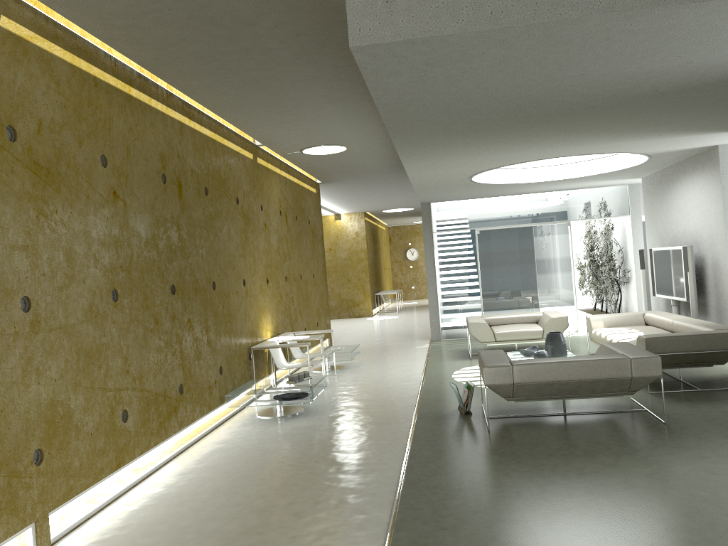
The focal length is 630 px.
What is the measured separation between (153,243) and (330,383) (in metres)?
3.82

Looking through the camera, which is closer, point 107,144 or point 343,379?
point 107,144

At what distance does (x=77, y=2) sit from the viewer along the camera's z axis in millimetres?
3938

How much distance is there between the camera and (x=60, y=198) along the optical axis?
13.5 ft

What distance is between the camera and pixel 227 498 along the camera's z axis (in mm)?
4344

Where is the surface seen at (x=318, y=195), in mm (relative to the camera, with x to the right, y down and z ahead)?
(-910, -1570, 12715)

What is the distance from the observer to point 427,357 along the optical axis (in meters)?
10.2

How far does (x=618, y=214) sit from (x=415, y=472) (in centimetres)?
891

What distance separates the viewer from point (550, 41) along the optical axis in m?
3.58

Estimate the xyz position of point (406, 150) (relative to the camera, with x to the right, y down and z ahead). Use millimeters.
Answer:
(442, -1280, 6581)

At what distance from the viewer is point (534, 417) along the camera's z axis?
5.85m

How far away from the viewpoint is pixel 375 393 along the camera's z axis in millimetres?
7573

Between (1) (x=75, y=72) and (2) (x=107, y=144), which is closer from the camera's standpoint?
(1) (x=75, y=72)

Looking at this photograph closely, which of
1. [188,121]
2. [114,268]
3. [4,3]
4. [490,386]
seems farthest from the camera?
[188,121]

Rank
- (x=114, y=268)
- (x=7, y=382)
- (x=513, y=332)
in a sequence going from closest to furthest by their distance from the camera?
(x=7, y=382) < (x=114, y=268) < (x=513, y=332)

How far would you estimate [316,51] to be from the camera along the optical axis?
5.15 m

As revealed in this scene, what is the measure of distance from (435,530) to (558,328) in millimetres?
6363

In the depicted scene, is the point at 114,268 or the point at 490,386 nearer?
the point at 114,268

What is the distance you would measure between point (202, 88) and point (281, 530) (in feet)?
13.2

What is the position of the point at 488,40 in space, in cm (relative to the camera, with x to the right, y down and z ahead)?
(69, -128, 348)

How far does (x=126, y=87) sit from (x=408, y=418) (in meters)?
3.92

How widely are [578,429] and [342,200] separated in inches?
448

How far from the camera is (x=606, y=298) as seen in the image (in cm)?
1292
